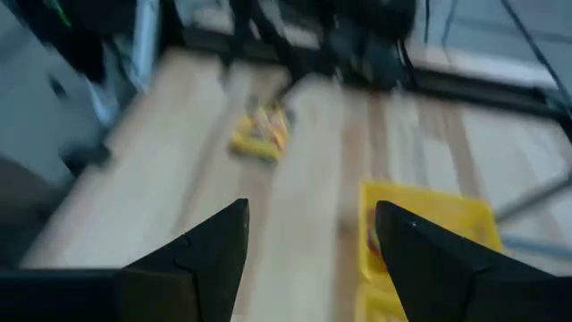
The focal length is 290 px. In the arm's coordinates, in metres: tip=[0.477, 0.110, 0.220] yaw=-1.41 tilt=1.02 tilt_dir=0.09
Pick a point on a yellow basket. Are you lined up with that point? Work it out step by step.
Yellow basket: at (461, 214)
Spot straight below the gripper: (271, 319)
Error right in the picture ≈ 0.224 m
Error up in the picture ≈ 0.111 m
Picture right, in the arm's axes = (cos(yaw), sin(yaw)) = (cos(-1.41), sin(-1.41)) = (0.160, -0.987)
Picture up, in the arm's axes = (-sin(yaw), cos(yaw)) = (0.987, 0.160)
Move = error right · picture right + error up · picture up = 0.224 · (0.160, -0.987) + 0.111 · (0.987, 0.160) = (0.145, -0.203) m
Target = tip + move = (0.477, 0.110) + (0.145, -0.203) = (0.622, -0.093) m
Distance to move = √(0.145² + (-0.203)²) = 0.249 m
Lined up (within 0.02 m)? 0.249 ≥ 0.02, so no
